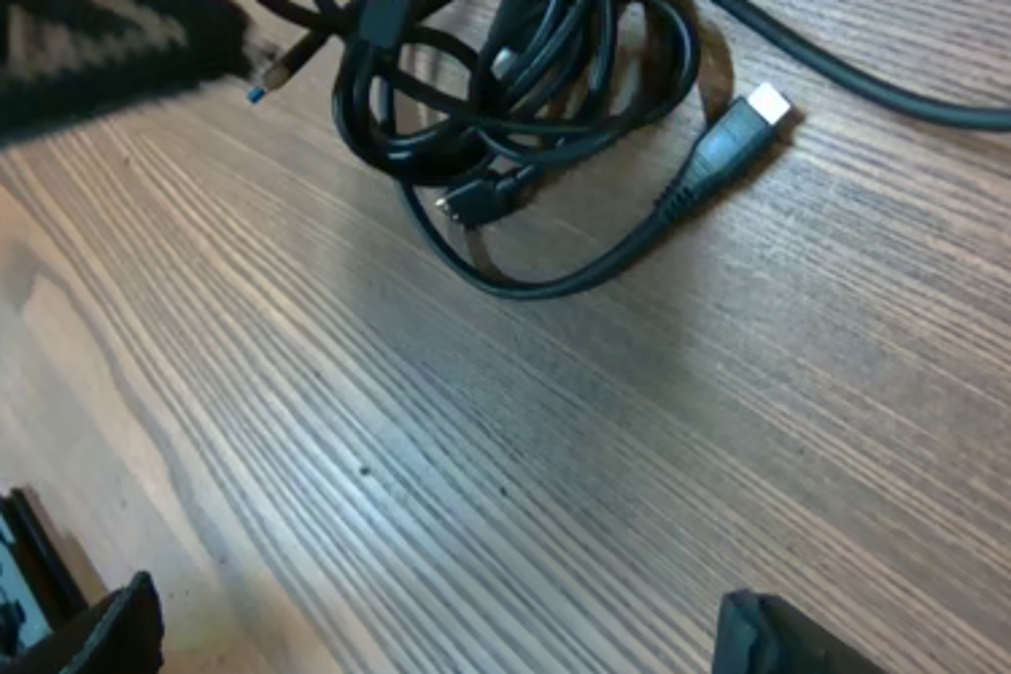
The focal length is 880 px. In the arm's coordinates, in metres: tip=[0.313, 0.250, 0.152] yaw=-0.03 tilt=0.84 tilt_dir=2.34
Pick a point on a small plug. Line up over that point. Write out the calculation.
Small plug: at (737, 138)
Where the gripper would land: (853, 512)
Offset right in the picture ≈ -0.022 m
Offset up in the picture ≈ 0.099 m
Picture right, in the arm's axes = (cos(yaw), sin(yaw)) = (cos(-0.03), sin(-0.03)) = (1.000, -0.030)
Picture up, in the arm's axes = (-sin(yaw), cos(yaw)) = (0.030, 1.000)
Move = offset right * picture right + offset up * picture up = -0.022 * (1.000, -0.030) + 0.099 * (0.030, 1.000) = (-0.019, 0.100) m
Target = tip + move = (0.313, 0.250) + (-0.019, 0.100) = (0.294, 0.350) m
Length of the move = sqrt((-0.019)^2 + 0.100^2) = 0.102 m
Lined up before the move (within 0.02 m)? 0.102 >= 0.02, so no
